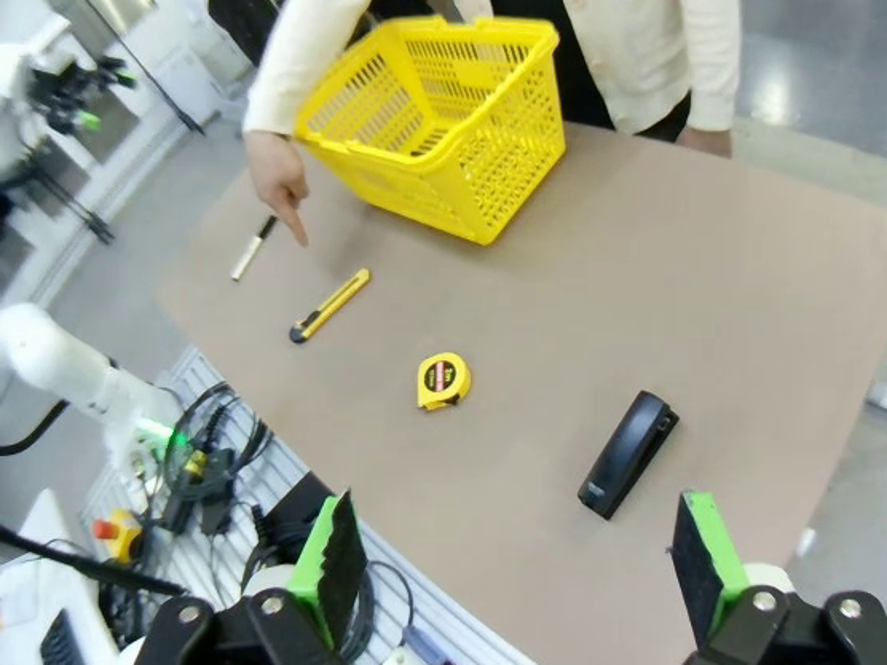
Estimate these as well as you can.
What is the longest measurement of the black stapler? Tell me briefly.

I'd say 11.3 cm.

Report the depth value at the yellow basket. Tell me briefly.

90.7 cm or so.

